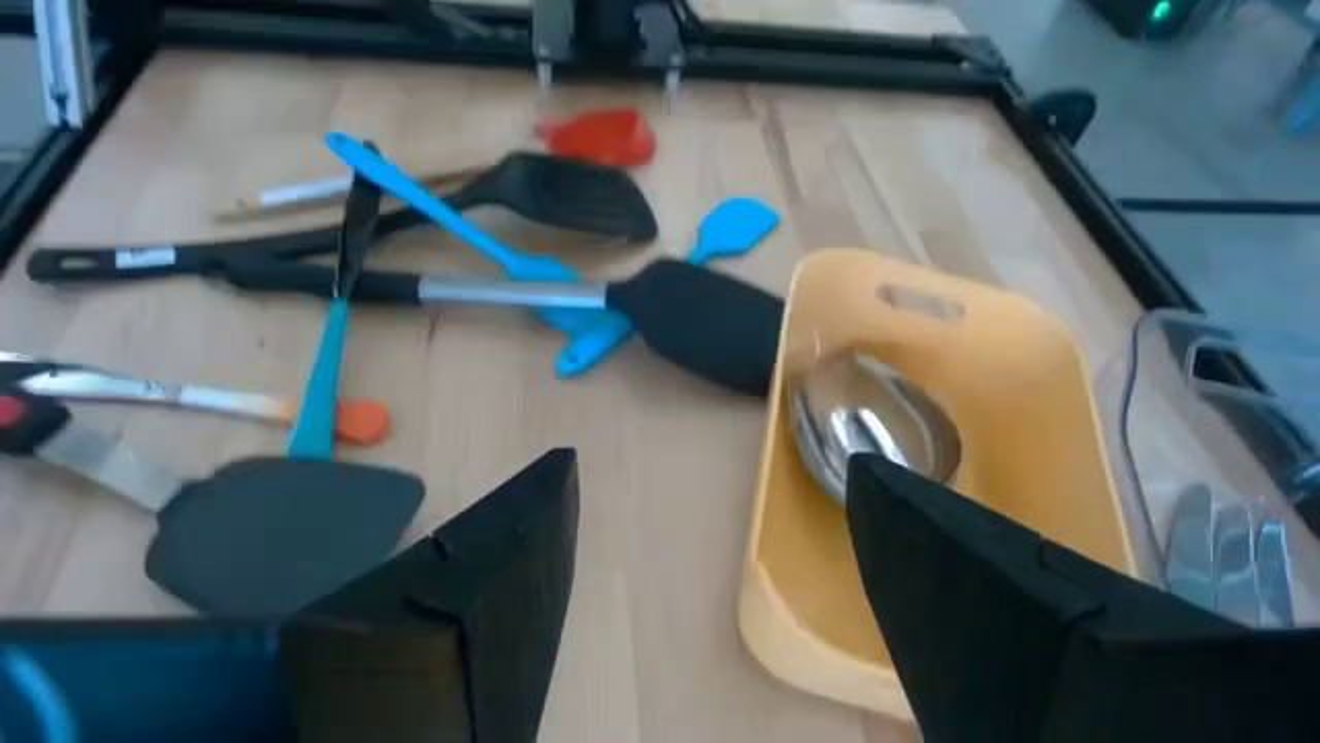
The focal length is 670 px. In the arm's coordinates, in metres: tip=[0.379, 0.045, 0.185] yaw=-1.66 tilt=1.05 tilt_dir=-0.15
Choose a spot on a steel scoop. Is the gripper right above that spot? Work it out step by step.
Steel scoop: at (877, 438)
Where the gripper would land: (632, 734)
Error right in the image ~ 0.112 m
Error up in the image ~ 0.124 m
Image right, in the arm's axes = (cos(yaw), sin(yaw)) = (cos(-1.66), sin(-1.66)) = (-0.089, -0.996)
Image up, in the arm's axes = (-sin(yaw), cos(yaw)) = (0.996, -0.089)
Move = error right * image right + error up * image up = 0.112 * (-0.089, -0.996) + 0.124 * (0.996, -0.089) = (0.114, -0.123) m
Goal = tip + move = (0.379, 0.045) + (0.114, -0.123) = (0.493, -0.078) m
Length of the move = sqrt(0.114**2 + (-0.123)**2) = 0.168 m
Lined up (within 0.02 m)? 0.168 >= 0.02, so no
